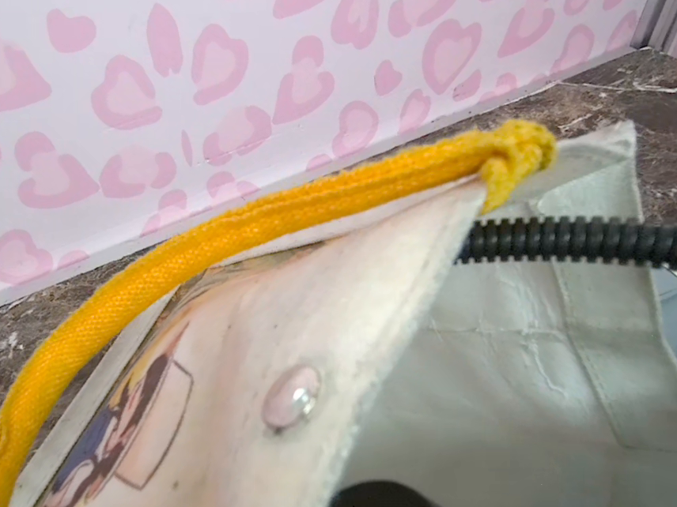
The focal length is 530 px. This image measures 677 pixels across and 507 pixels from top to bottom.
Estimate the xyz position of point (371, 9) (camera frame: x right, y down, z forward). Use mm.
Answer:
(24, -216, 550)

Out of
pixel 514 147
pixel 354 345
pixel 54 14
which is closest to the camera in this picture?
pixel 354 345

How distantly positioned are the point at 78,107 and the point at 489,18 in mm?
444

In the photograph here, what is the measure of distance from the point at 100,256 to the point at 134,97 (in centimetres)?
14.8

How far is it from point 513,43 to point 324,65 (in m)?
0.246

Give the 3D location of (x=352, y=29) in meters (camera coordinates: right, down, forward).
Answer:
(0.007, -0.201, 0.552)

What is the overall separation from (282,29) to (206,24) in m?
0.076

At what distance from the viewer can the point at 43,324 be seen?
434 millimetres

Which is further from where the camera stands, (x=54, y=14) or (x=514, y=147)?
(x=54, y=14)

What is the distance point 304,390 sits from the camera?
8.9cm

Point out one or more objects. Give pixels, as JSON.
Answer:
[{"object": "yellow handle", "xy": [69, 343]}]

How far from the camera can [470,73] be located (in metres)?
0.670

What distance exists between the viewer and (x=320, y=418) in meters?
0.084

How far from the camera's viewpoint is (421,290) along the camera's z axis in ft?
0.308

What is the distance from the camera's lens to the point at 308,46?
53.4 centimetres

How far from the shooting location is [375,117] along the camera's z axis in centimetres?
62.8

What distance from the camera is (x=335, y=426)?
0.267ft
